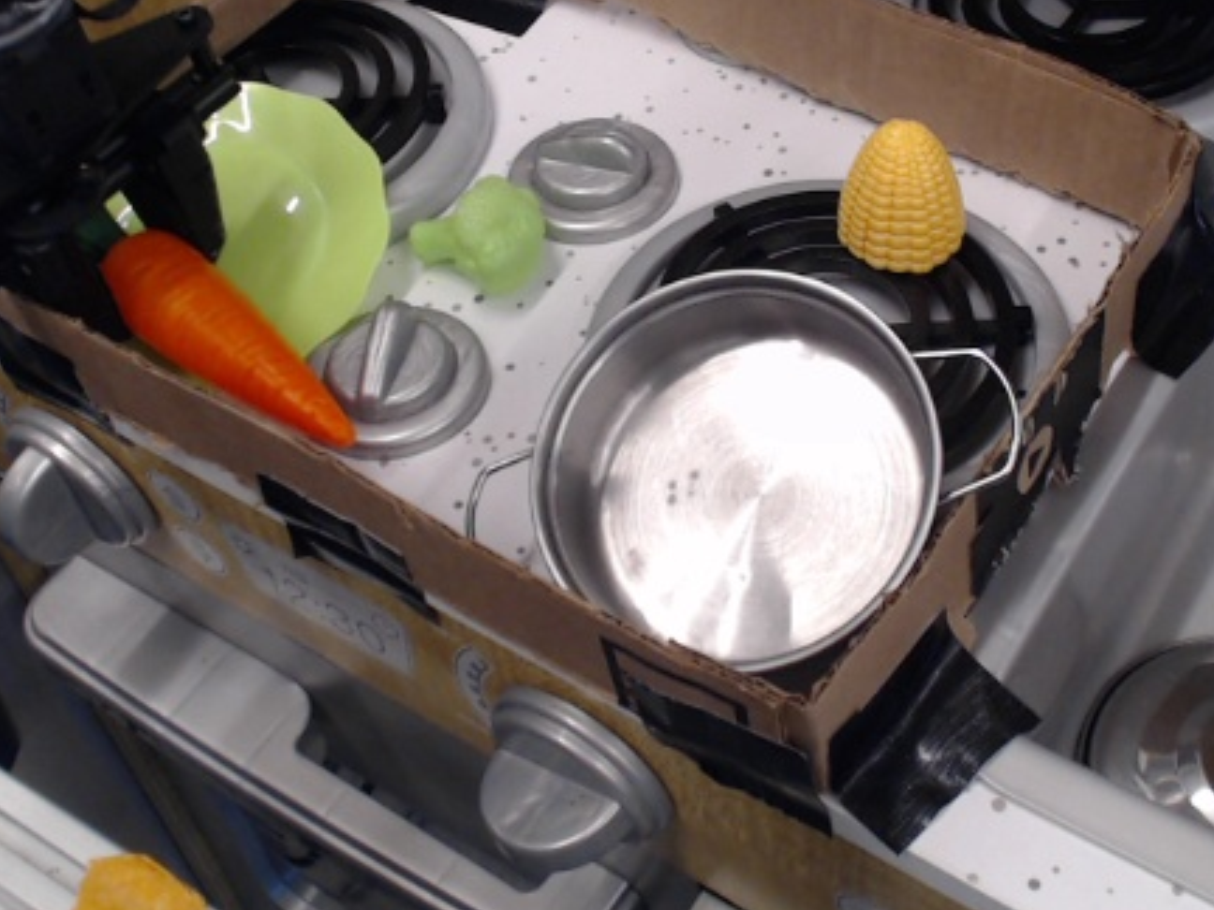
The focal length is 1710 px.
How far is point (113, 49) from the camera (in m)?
0.45
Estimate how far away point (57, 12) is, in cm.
39.7
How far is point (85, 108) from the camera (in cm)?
42.9
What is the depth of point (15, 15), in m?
0.40
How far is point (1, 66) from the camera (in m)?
0.40
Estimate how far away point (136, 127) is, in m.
0.46
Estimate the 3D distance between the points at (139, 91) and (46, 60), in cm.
3.4
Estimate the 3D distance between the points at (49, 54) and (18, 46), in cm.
1.9
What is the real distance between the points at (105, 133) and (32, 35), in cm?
4.6
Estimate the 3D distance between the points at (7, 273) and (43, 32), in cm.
7.6
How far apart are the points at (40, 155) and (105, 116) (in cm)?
2.0
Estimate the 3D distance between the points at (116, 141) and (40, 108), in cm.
4.1
